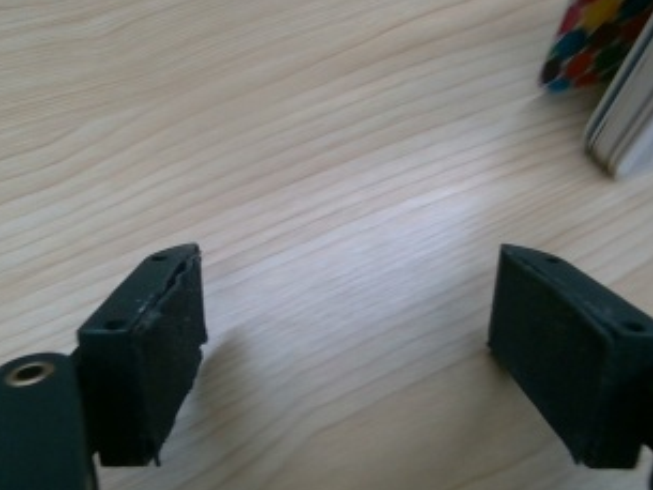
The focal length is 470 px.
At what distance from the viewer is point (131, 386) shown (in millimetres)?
65

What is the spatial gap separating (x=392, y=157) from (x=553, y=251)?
5.1cm

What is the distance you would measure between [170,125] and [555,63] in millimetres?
122

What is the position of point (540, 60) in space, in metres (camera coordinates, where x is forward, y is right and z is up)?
(0.162, 0.073, 0.063)

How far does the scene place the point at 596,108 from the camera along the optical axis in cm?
15.0

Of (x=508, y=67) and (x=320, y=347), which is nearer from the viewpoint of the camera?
(x=320, y=347)

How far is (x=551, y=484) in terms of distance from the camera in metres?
0.094

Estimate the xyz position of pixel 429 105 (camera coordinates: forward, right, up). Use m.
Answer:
(0.152, 0.033, 0.045)

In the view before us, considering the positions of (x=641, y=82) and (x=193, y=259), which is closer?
(x=193, y=259)

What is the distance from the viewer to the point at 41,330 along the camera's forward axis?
0.114m

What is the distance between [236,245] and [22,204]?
69mm

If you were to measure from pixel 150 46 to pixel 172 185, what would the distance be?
72mm

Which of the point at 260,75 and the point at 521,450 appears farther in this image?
the point at 260,75

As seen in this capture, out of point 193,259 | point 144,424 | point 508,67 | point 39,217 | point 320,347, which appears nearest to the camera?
point 144,424

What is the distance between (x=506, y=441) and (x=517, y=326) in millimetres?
30

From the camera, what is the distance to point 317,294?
0.118m

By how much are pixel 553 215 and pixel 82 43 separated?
0.585ft

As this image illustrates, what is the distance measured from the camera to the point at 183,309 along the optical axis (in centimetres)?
8.1

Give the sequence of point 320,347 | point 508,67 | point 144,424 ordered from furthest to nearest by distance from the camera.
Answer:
1. point 508,67
2. point 320,347
3. point 144,424

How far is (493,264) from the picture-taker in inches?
4.79

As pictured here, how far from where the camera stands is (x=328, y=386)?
10.6cm

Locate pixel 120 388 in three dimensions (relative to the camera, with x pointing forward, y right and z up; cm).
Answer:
(6.5, -3.0, -2.1)

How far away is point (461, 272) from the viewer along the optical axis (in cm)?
12.1
